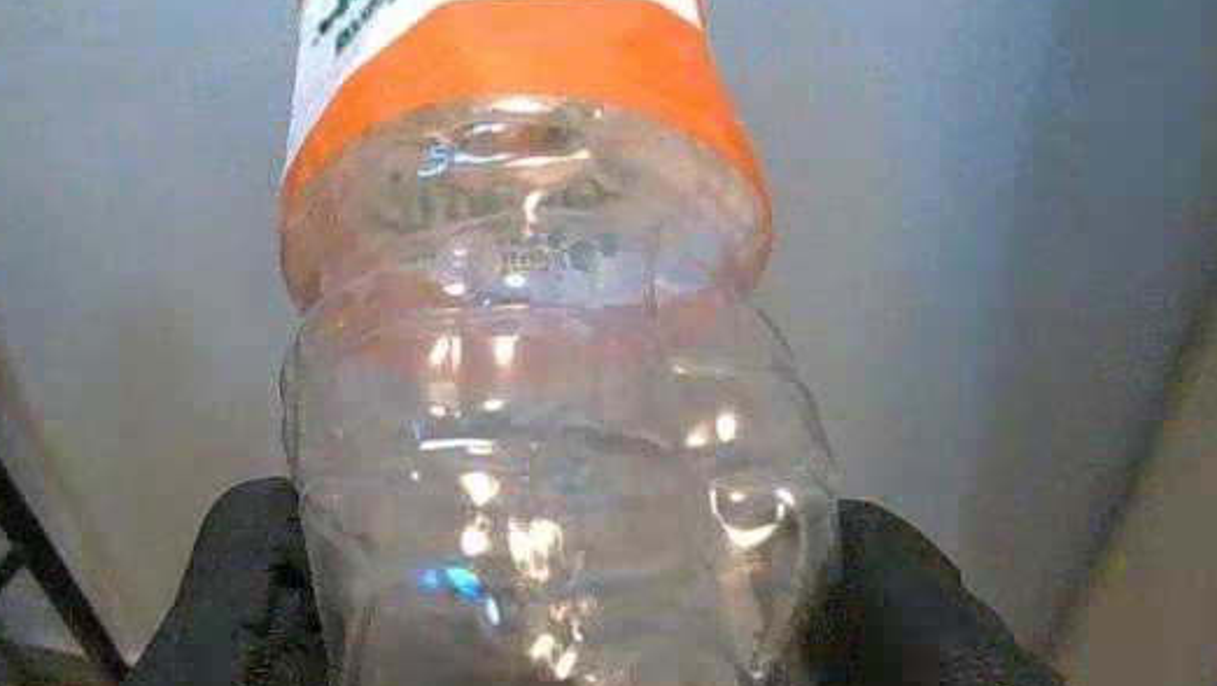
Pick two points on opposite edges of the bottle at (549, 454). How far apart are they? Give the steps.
Physical size ≈ 4.7 cm
Edge pixels: (287, 454), (826, 454)
Size in pixels = 826 - 287 = 539 px
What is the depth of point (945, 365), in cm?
45.5
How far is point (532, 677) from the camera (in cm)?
6.9
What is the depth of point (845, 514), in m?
0.087
